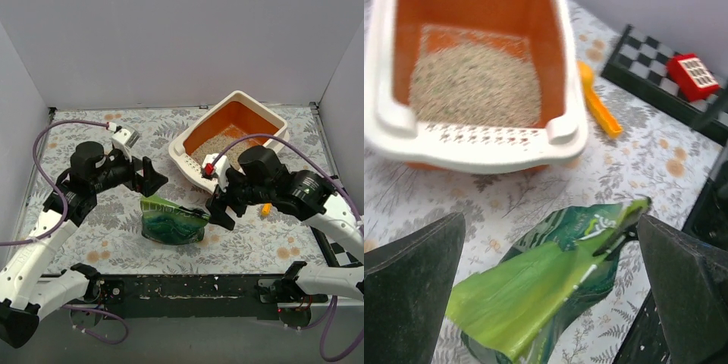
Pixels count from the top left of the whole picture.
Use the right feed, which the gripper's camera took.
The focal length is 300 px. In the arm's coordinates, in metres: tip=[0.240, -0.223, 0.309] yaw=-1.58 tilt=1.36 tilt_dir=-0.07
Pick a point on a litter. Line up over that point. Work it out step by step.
Litter: at (473, 82)
Going straight down, the gripper lands at: (508, 275)
Error right in the image ≈ -0.070 m
Error up in the image ≈ 0.325 m
Image right, in the arm's axes = (cos(yaw), sin(yaw)) = (cos(-1.58), sin(-1.58)) = (-0.009, -1.000)
Image up, in the arm's axes = (-sin(yaw), cos(yaw)) = (1.000, -0.009)
Move = error right × image right + error up × image up = -0.070 × (-0.009, -1.000) + 0.325 × (1.000, -0.009) = (0.326, 0.067) m
Goal = tip + move = (0.240, -0.223) + (0.326, 0.067) = (0.566, -0.156) m
Distance to move = √(0.326² + 0.067²) = 0.333 m
Lined up already (within 0.02 m)? 0.333 ≥ 0.02, so no
